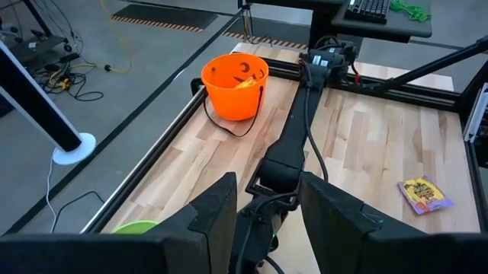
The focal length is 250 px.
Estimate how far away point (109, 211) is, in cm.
55.1
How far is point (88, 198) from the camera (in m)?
1.572
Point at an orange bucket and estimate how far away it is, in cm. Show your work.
Location: (232, 68)
Endpoints: (234, 53), (234, 120)
Size in the image = 120 - 53 = 67 px
True size ≈ 20.1 cm
Depth = focal length × true size / size in the image = 250 × 20.1 / 67 = 75.0 cm
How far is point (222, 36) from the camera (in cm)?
288.2
